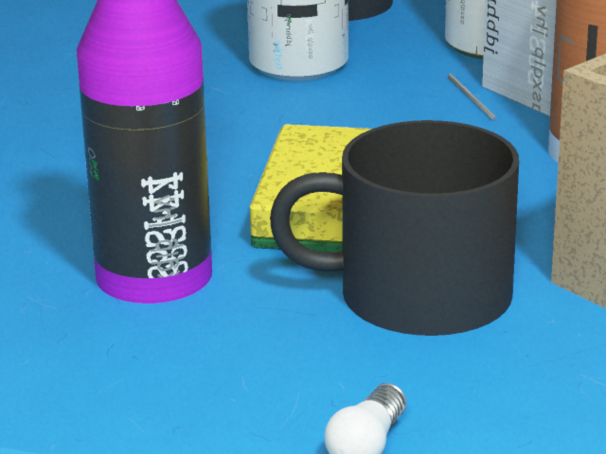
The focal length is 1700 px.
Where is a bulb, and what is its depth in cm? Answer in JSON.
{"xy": [365, 422], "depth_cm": 73.5}
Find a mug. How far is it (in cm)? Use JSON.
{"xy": [418, 236], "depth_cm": 82.0}
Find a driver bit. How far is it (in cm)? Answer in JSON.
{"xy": [472, 97], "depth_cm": 109.9}
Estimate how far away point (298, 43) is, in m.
1.12
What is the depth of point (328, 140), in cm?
98.8
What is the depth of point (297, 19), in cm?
110.8
